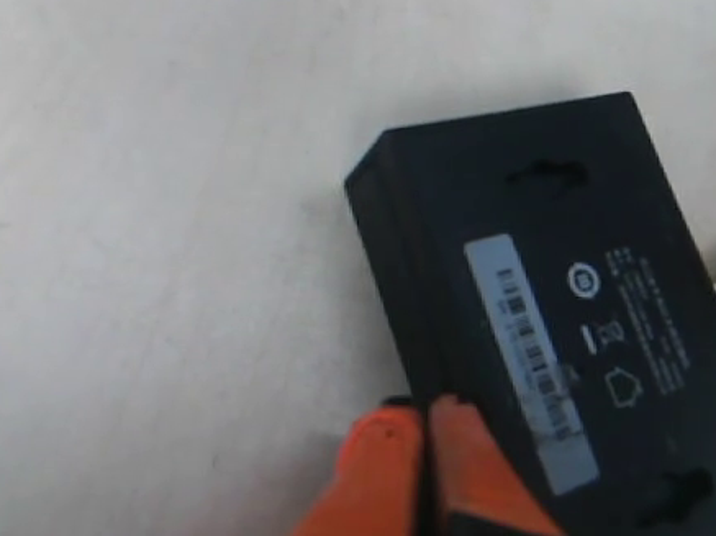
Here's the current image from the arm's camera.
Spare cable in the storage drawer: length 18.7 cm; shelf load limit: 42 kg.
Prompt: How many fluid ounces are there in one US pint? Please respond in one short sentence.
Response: There are 16 US fluid ounces in one US pint.

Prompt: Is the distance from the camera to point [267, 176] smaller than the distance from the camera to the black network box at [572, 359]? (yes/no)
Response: No.

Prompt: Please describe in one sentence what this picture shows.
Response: The picture shows a black rectangular box bearing a barcode label and printed symbols, resting on a pale surface with the tips of a gripper in the foreground.

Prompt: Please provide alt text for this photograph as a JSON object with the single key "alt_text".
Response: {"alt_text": "A dark box with a barcode sticker lying on a pale surface, seen past the tips of a gripper"}

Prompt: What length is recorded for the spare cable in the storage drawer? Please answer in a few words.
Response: 18.7 cm

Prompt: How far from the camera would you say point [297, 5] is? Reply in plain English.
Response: About 14.8 cm.

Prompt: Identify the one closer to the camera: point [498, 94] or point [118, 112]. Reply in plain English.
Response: The closer one is point [118, 112].

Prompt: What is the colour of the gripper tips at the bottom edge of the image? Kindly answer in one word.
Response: Orange

